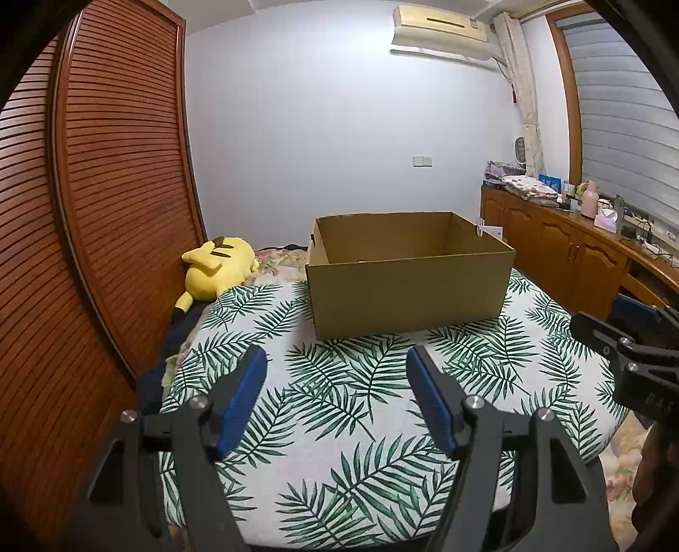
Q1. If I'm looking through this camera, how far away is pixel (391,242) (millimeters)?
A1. approximately 555 mm

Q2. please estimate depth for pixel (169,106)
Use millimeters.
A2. approximately 748 mm

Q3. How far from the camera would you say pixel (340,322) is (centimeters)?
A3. approximately 36.6 cm

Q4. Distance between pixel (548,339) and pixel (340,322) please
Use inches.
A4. approximately 13.6 in

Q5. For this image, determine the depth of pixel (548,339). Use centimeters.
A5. approximately 31.5 cm

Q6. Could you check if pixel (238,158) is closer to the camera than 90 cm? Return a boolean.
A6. false

